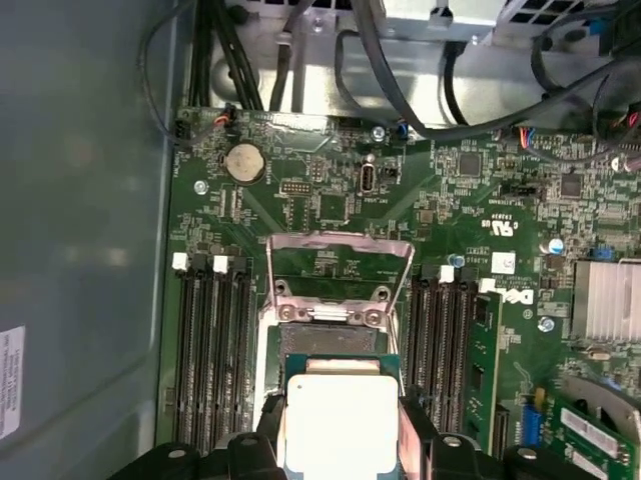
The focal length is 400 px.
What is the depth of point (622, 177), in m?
0.221
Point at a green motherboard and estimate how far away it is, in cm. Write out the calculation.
Position in the image: (497, 222)
Edges: (166, 280), (574, 286)
Span in the image = √((574 - 166)² + (286 - 280)²) = 408 px
Real span ≈ 22.5 cm
Distance = focal length × real span / span in the image = 400 × 22.5 / 408 = 22.1 cm
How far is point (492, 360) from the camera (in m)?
0.190
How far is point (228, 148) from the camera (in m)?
0.214
